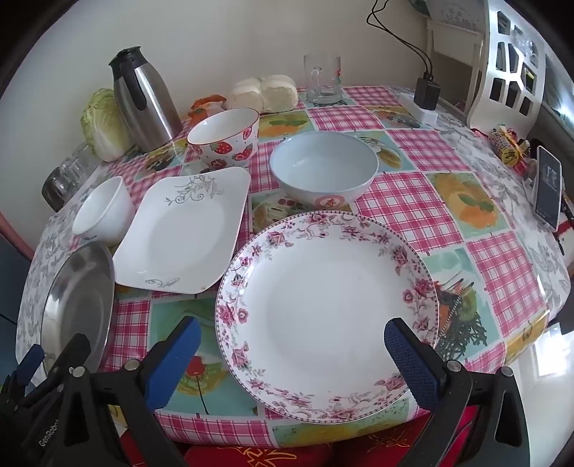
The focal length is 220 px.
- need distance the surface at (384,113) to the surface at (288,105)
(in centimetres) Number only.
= 20.2
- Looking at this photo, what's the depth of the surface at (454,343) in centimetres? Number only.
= 15.0
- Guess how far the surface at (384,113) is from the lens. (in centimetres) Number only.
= 36.3
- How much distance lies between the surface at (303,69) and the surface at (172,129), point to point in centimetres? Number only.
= 39.6
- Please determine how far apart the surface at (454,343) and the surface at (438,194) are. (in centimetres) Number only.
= 19.3
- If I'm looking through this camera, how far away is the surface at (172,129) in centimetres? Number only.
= 40.3
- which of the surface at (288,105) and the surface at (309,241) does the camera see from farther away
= surface at (288,105)
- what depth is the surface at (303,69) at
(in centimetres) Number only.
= 46.4
